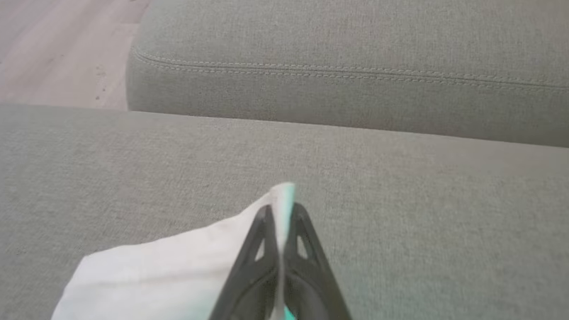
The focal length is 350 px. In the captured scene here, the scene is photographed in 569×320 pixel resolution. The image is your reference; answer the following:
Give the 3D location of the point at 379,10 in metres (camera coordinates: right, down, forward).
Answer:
(0.095, -0.150, 0.364)

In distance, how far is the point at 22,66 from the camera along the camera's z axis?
101.2cm

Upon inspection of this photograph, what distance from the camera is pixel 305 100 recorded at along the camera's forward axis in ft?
1.171

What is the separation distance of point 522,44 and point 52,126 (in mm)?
411

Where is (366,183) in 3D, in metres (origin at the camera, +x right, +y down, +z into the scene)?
(0.049, 0.014, 0.207)

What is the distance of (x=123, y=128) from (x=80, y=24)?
3.637 ft

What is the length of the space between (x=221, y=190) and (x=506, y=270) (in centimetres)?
15.5

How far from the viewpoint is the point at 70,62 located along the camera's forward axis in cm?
99.9

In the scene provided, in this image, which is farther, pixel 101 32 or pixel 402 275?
pixel 101 32

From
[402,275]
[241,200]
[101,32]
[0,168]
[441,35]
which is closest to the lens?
[402,275]

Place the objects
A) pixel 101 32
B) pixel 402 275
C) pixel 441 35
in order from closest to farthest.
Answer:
pixel 402 275 < pixel 441 35 < pixel 101 32

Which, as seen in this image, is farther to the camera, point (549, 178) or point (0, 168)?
point (0, 168)

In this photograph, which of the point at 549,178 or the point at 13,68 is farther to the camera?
the point at 13,68

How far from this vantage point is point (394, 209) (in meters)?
0.193

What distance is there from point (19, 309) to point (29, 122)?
165 mm

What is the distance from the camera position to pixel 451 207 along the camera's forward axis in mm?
193

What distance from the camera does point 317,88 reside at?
35.1 cm

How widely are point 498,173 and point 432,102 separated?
0.473ft

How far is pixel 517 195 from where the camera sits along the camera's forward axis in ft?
0.646

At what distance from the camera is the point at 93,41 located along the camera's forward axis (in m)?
1.061

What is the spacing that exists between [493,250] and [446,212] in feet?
0.095

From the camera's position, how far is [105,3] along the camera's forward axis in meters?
1.202

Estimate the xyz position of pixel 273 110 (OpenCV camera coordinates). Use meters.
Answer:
(-0.012, -0.050, 0.365)
